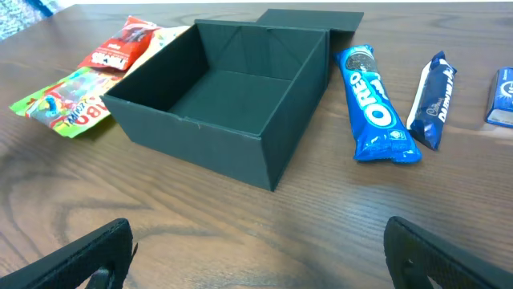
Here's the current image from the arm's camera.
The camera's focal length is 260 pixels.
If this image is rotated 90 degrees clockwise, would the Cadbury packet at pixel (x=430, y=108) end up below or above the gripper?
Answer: below
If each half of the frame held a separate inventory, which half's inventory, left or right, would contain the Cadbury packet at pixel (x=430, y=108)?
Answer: right
